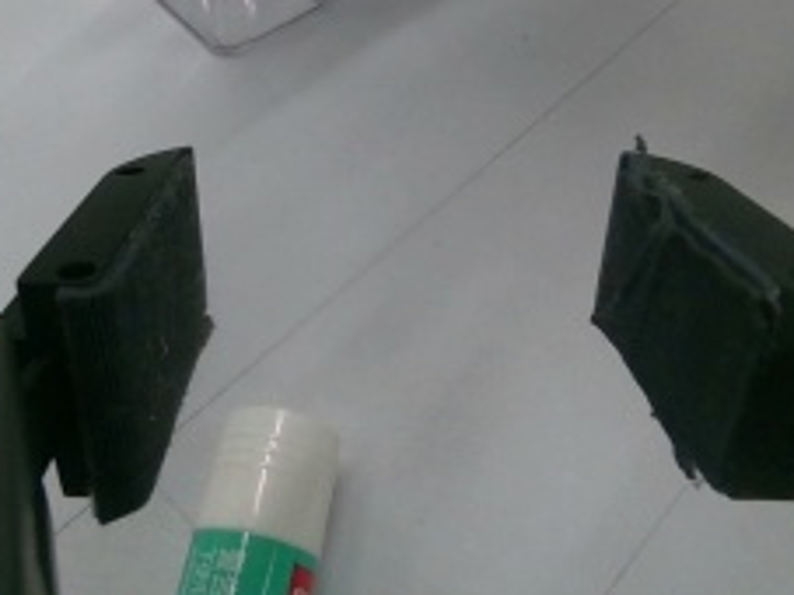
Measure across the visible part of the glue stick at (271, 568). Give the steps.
Actual size: about 2.4 cm
Endpoints: (191, 547), (316, 580)
Apparent size = sqrt((316 - 191)^2 + (580 - 547)^2) = 129 px
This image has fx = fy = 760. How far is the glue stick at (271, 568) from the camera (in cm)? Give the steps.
Depth = focal length * actual size / apparent size = 760 * 2.4 / 129 = 14.1 cm
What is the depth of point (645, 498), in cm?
16.8
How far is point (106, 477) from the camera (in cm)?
8.4
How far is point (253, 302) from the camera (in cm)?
19.4
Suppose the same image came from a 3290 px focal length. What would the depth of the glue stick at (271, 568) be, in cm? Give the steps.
Depth = focal length * actual size / apparent size = 3290 * 2.4 / 129 = 61.2 cm
